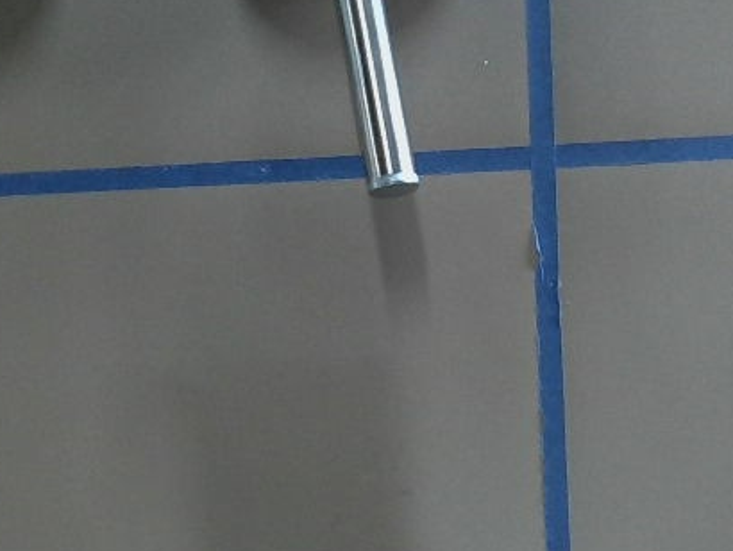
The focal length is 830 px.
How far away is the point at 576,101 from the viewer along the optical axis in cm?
34.1

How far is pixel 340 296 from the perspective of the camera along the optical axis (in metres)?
0.351

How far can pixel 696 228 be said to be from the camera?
1.096ft

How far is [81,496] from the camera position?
1.187 ft

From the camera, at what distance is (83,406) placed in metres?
0.363

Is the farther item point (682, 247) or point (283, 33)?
point (283, 33)

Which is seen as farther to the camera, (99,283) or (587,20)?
(99,283)

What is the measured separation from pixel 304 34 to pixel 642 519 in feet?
0.811

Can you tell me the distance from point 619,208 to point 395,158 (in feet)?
0.346

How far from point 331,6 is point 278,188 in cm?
8.1

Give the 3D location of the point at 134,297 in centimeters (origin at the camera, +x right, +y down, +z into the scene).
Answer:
(-10.0, 1.0, 36.1)

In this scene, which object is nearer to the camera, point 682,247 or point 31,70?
point 682,247

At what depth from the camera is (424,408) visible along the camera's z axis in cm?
34.5

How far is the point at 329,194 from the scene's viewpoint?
0.353 m

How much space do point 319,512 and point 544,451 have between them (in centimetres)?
9.8

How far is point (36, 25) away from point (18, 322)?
0.427 feet

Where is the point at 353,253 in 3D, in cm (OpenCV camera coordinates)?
(-0.6, -0.9, 35.1)

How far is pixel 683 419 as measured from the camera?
0.332 meters

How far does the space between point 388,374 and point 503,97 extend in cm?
12.6

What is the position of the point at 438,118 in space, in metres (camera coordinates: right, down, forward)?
(0.031, -0.066, 0.348)

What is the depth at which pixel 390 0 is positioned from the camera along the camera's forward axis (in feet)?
1.153
